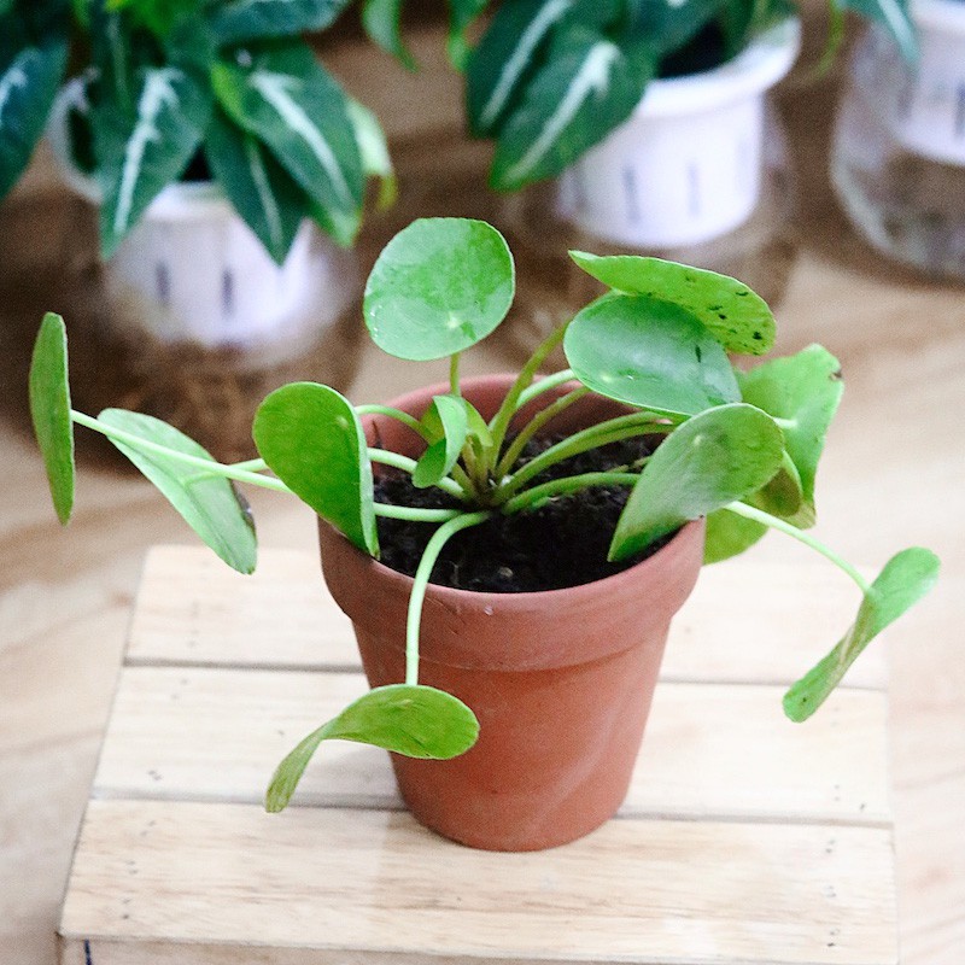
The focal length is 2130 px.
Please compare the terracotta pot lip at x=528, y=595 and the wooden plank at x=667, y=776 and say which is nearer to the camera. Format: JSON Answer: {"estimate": "terracotta pot lip"}
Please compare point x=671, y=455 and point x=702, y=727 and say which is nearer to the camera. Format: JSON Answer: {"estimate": "point x=671, y=455"}
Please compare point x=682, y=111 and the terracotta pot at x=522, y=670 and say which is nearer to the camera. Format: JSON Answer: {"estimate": "terracotta pot at x=522, y=670"}
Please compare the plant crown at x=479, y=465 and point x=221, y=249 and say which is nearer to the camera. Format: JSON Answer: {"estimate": "plant crown at x=479, y=465"}
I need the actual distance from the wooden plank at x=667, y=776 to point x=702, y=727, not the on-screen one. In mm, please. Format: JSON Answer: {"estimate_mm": 18}
